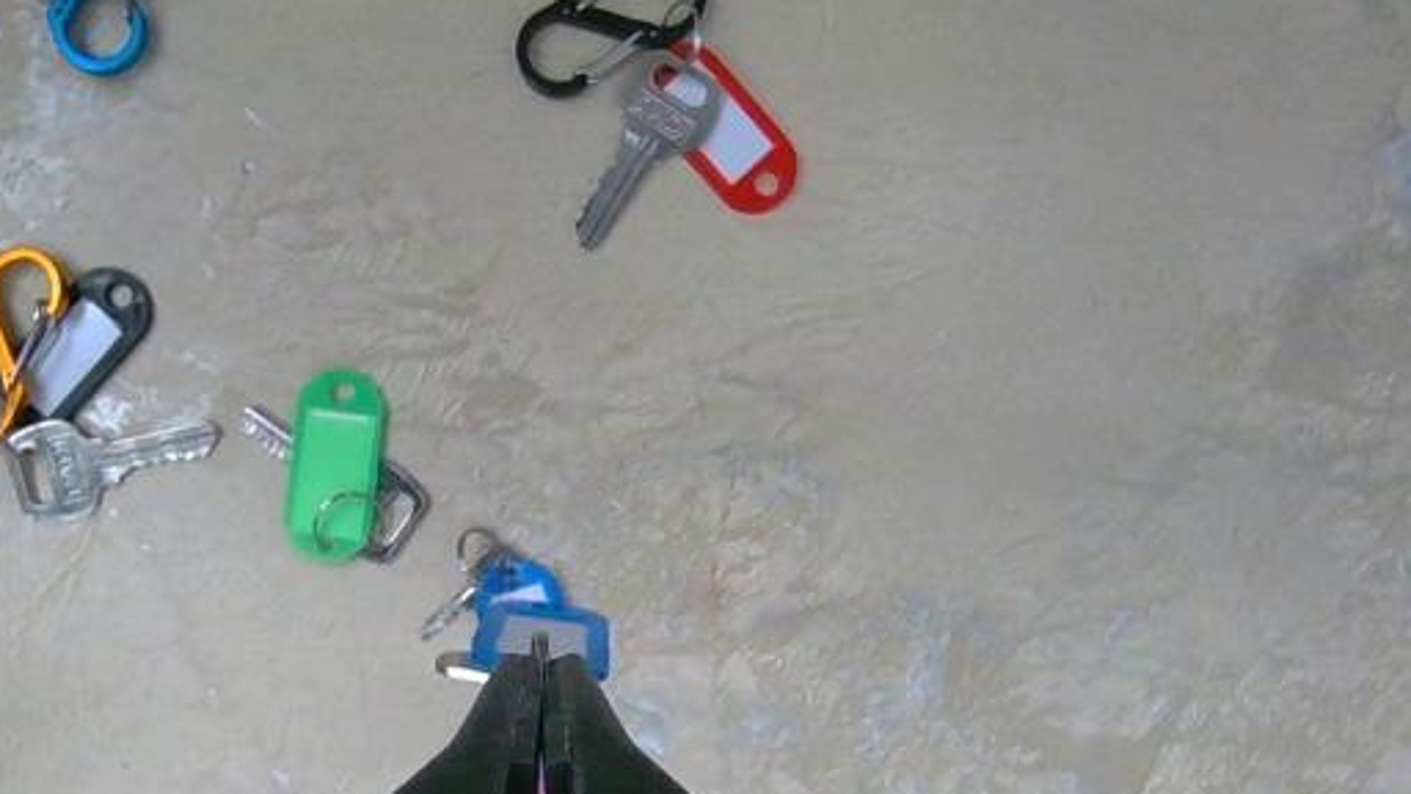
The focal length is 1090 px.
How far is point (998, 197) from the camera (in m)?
0.28
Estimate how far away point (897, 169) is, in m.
0.28
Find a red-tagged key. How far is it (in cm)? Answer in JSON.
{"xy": [748, 161], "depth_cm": 27.4}
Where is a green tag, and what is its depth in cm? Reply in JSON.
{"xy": [340, 423], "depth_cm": 27.3}
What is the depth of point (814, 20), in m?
0.28
